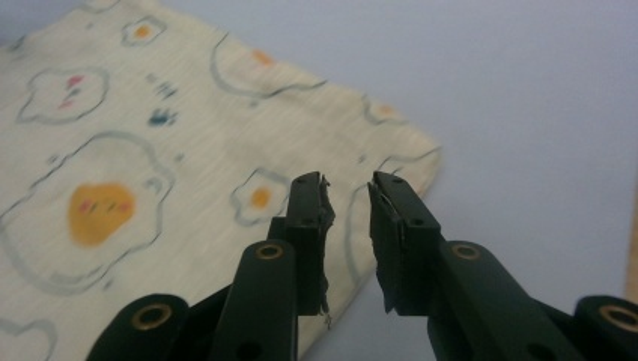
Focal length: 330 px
- cloth position in the image: <151, 151>
- distance between the spot at pixel <166, 75> and the spot at pixel <549, 259> (cm): 23
